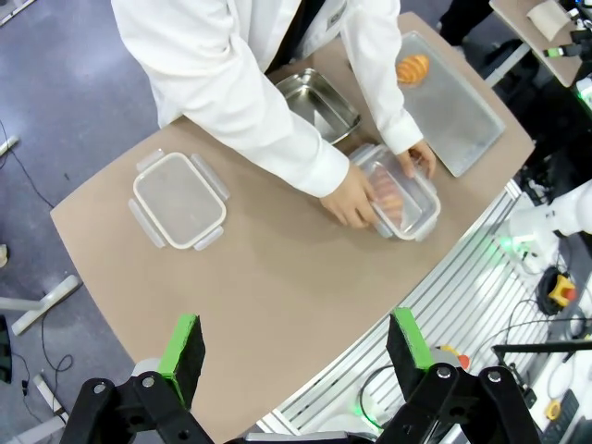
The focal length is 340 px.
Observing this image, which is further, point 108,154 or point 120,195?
point 108,154

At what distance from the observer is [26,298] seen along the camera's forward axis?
1.218m

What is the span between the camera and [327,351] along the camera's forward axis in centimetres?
60.3

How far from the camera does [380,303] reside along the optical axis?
0.647 meters

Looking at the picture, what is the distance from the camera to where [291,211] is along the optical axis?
66.1 cm

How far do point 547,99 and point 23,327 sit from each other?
115.74 inches

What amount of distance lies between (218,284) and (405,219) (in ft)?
1.319

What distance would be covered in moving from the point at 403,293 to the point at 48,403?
5.099 ft

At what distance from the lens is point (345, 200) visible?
56.6 cm

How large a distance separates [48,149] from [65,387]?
3.864 ft

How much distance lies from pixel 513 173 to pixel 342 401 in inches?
30.56

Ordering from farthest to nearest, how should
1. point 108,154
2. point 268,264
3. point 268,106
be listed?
point 108,154 → point 268,264 → point 268,106

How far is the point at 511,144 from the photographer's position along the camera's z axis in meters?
0.852

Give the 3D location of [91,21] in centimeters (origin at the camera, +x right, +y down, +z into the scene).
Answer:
(-135.2, -142.1, 170.0)

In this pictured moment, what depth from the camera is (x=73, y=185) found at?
1384 millimetres

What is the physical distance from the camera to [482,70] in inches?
71.72

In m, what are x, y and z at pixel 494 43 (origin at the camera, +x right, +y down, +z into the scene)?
(1.634, -1.478, 2.016)

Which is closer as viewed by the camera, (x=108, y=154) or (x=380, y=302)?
(x=380, y=302)

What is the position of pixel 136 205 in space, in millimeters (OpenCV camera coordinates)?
(-287, -44, 589)

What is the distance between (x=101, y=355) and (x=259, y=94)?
134.9 cm

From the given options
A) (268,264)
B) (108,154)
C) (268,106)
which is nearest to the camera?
(268,106)

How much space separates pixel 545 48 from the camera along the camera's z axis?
932 mm
